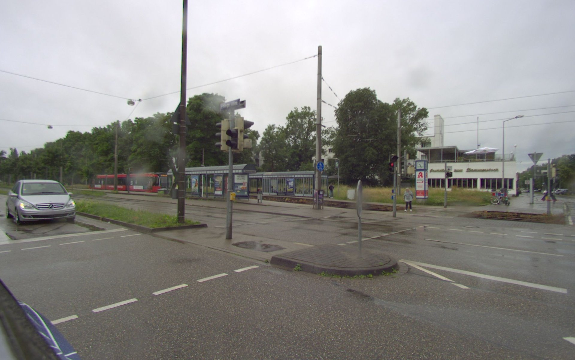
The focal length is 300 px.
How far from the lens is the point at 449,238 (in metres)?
45.9

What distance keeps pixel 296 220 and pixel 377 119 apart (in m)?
39.2

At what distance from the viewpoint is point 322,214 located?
17.5 metres

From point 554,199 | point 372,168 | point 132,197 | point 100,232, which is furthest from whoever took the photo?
point 372,168

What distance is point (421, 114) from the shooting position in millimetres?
57488

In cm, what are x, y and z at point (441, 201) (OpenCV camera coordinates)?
(1321, 180, 2492)

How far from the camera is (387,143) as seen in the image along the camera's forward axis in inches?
1944

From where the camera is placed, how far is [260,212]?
61.2 ft

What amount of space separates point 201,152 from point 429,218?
5276cm

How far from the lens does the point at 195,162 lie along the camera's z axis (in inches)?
2218

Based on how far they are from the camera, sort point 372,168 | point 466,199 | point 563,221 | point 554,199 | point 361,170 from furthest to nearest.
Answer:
point 372,168 → point 361,170 → point 466,199 → point 554,199 → point 563,221

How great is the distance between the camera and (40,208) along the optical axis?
1067cm

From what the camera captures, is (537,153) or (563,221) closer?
(563,221)

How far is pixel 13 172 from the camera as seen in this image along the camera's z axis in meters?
78.7

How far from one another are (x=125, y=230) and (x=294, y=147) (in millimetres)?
64627

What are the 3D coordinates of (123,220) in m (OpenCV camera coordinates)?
(-5.92, 1.47, 11.08)

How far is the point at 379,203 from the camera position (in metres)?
28.2

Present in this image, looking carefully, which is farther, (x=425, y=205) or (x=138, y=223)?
(x=425, y=205)

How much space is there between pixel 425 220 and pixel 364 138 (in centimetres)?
4058

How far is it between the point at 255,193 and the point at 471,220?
32069mm

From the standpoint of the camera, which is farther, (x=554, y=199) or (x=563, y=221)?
(x=554, y=199)

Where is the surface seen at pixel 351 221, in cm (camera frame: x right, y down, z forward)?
(331, 200, 1454)

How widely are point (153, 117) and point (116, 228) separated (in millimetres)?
62201
